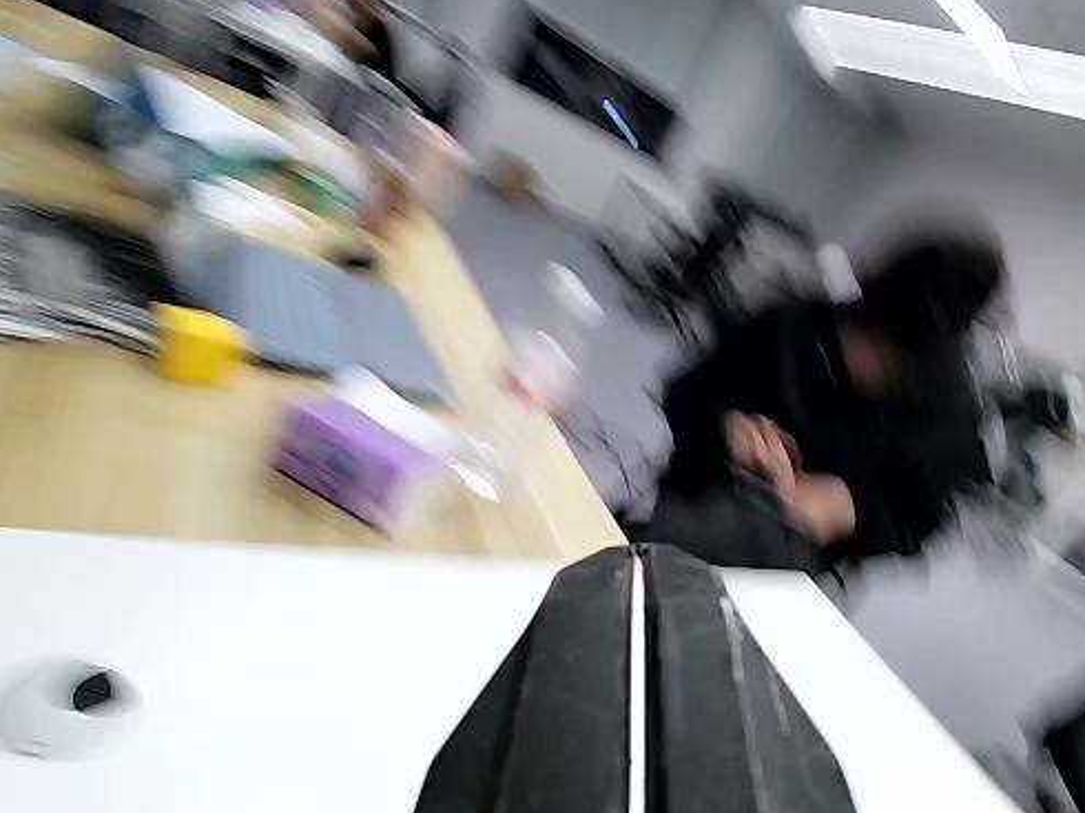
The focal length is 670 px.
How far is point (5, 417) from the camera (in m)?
0.469
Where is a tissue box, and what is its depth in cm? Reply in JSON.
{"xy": [357, 461], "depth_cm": 53.0}
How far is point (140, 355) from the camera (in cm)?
59.4
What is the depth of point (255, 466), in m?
0.556
